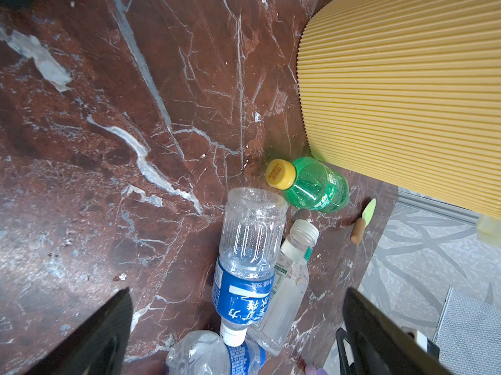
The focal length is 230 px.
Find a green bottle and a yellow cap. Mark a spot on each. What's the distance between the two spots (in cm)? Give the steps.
Green bottle: at (313, 186), depth ≈ 26.5 cm
Yellow cap: at (282, 172), depth ≈ 24.4 cm
Gap across the image ≈ 4.4 cm
Depth gap = 26.5 − 24.4 = 2.1 cm
Straight-line distance = √(gap across the image² + depth gap²) = √(4.4² + 2.1²) = 4.9 cm
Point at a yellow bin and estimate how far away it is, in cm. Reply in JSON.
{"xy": [430, 56], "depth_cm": 18.2}
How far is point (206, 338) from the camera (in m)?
0.243
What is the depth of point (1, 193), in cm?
13.2
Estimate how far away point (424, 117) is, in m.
0.199
